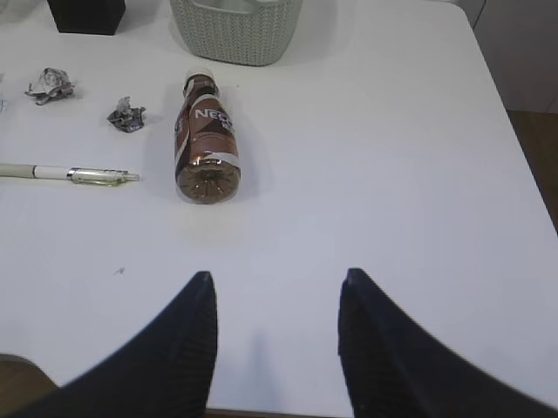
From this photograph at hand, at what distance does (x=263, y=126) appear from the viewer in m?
0.47

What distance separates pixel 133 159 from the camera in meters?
0.43

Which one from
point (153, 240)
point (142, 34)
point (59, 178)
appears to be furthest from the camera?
point (142, 34)

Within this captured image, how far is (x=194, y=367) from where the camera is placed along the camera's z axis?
3.58 inches

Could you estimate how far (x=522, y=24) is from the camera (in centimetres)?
137.3

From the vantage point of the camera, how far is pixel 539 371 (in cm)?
32.6

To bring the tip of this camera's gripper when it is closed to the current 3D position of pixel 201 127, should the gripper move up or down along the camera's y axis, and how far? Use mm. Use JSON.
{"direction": "up", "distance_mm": 84}

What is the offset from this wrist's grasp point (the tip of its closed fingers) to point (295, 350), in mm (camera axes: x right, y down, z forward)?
(12, 95, 204)

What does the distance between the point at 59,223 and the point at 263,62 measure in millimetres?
300

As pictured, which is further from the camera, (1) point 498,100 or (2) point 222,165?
(1) point 498,100

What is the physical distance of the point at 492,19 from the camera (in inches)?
53.66

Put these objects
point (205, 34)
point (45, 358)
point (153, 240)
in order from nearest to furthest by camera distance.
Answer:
point (45, 358)
point (153, 240)
point (205, 34)

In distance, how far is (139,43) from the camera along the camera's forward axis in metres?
0.56

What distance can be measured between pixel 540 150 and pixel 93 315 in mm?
1623

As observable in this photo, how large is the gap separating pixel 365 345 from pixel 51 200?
1.252 ft

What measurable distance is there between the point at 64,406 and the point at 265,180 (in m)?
0.37

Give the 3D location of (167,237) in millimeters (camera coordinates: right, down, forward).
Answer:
(-100, 40, 379)

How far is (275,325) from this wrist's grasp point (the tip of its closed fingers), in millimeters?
229

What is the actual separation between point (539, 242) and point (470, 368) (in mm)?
386

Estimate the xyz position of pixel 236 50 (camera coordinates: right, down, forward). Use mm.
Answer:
(-53, -171, 517)

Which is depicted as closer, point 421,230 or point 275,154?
point 421,230

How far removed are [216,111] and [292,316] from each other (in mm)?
202

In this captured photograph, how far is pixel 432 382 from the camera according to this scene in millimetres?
68

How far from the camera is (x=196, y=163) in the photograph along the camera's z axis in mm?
362

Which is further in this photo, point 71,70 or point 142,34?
point 142,34

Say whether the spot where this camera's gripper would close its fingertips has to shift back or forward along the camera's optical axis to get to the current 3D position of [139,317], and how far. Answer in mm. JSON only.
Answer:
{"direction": "forward", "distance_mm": 213}

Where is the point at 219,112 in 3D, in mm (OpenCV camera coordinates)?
(-59, -76, 408)
